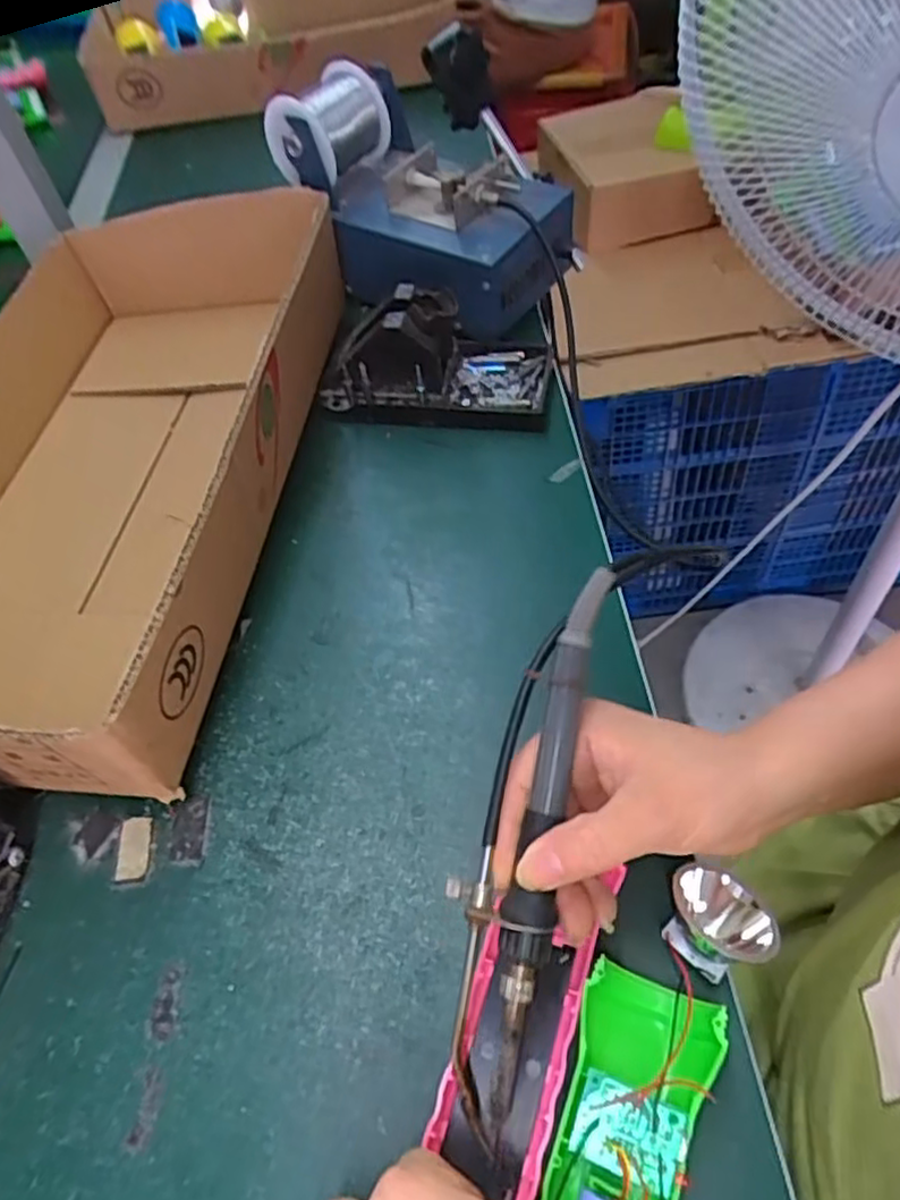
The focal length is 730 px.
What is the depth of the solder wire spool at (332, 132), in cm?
54.1
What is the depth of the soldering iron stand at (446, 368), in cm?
50.2
